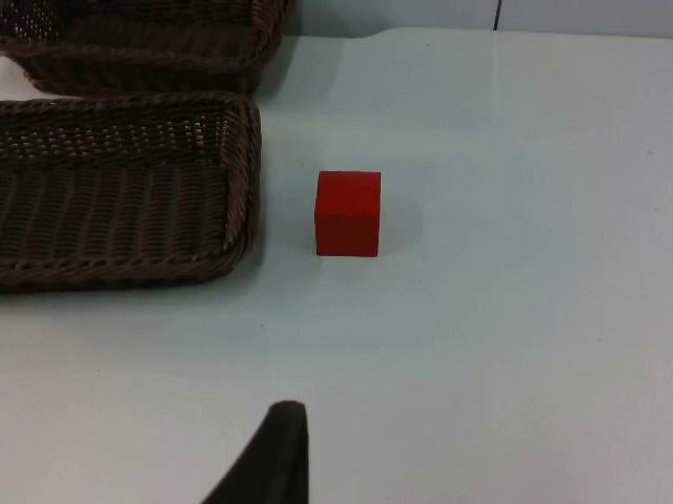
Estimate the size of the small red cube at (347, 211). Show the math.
True size: about 6.5 cm
Edge pixels: (346, 255), (348, 172)
Apparent size = sqrt((348 - 346)^2 + (255 - 172)^2) = 83 px
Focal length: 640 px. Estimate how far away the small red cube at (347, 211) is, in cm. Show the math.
Depth = focal length * true size / apparent size = 640 * 6.5 / 83 = 50.1 cm
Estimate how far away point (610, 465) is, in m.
0.39
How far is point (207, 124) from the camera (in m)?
0.56
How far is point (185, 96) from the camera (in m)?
0.55
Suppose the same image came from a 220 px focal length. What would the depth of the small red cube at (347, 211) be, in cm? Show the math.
Depth = focal length * true size / apparent size = 220 * 6.5 / 83 = 17.2 cm
